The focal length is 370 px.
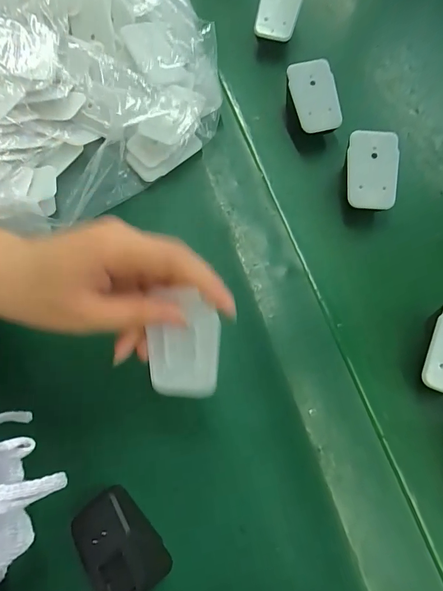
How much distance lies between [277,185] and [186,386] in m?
0.21

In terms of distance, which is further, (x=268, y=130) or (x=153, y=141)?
(x=268, y=130)

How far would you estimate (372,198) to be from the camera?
0.32 m

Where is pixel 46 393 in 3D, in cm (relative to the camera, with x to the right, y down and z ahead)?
(-12.6, 7.1, 26.4)

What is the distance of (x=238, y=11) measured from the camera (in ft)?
1.56

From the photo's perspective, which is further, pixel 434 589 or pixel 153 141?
pixel 153 141

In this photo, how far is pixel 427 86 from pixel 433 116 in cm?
3.7

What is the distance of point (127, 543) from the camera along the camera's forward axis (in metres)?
0.23

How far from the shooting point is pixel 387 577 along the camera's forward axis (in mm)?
244

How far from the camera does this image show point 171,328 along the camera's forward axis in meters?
0.22

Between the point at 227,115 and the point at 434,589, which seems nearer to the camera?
the point at 434,589

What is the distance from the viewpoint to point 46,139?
0.33 m

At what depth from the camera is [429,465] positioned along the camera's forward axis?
0.28 meters

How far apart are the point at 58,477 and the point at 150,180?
26.1cm

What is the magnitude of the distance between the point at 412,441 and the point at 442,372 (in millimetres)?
61

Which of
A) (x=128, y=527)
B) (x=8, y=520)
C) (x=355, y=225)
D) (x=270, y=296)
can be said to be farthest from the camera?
(x=355, y=225)

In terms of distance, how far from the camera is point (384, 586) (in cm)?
24.2

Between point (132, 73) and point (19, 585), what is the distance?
1.258 ft

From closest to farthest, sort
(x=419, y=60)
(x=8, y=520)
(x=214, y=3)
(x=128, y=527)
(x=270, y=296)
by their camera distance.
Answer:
(x=8, y=520)
(x=128, y=527)
(x=270, y=296)
(x=419, y=60)
(x=214, y=3)

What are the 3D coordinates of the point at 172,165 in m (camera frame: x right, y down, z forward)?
(-0.045, -0.122, 0.342)

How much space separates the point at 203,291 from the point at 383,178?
0.695 feet

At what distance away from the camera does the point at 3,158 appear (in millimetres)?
309

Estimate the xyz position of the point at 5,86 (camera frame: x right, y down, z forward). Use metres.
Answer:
(-0.183, -0.177, 0.309)
